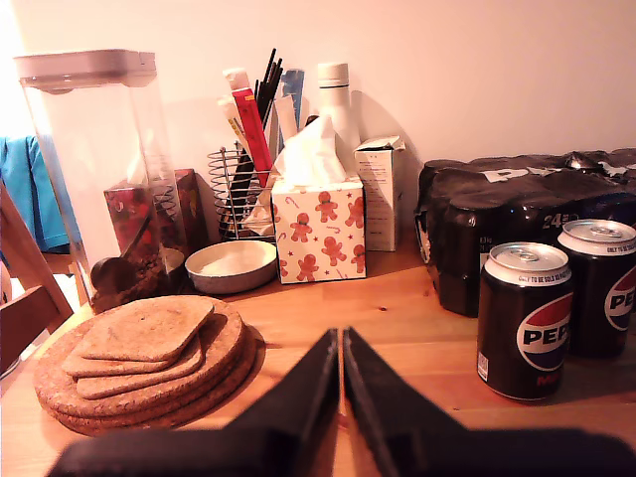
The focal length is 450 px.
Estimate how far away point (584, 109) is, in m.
0.66
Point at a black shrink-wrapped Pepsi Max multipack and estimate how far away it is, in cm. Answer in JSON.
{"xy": [480, 204], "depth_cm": 47.2}
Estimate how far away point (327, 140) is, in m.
0.61
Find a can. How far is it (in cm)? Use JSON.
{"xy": [527, 283], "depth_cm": 33.8}
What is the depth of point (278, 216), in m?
0.59
